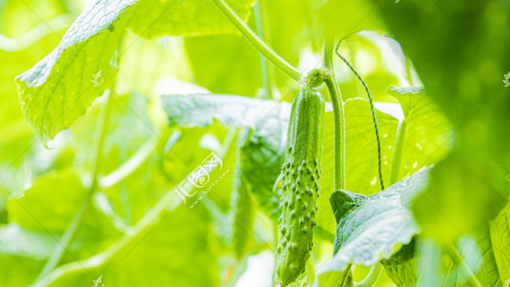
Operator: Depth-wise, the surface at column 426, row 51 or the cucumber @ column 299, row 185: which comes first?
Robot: Looks like the surface at column 426, row 51.
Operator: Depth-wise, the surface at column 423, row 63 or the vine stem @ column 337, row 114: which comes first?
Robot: Looks like the surface at column 423, row 63.
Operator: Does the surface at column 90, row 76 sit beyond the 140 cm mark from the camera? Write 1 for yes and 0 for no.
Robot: 0
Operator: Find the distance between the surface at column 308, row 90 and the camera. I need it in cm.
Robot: 47.7 cm, roughly.
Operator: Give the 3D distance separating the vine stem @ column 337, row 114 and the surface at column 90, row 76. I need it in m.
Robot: Looks like 0.213 m.
